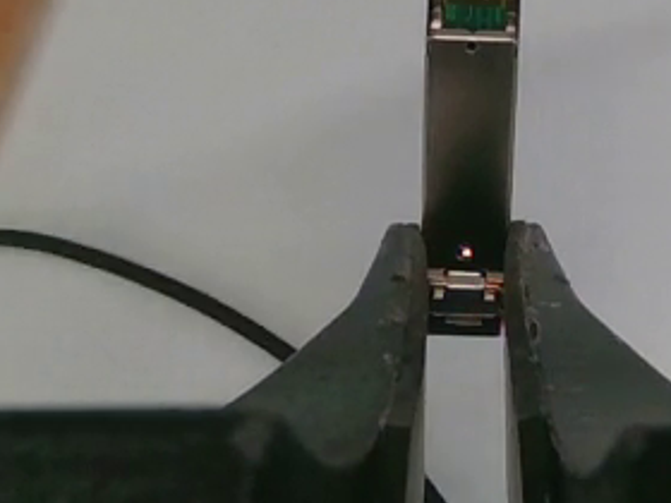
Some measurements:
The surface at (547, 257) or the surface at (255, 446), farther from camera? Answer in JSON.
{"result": "surface at (547, 257)"}
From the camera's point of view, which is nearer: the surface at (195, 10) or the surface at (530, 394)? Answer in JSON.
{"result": "surface at (530, 394)"}
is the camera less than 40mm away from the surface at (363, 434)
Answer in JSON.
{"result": false}
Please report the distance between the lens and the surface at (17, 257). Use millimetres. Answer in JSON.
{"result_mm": 345}
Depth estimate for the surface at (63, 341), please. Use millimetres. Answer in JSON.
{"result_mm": 343}
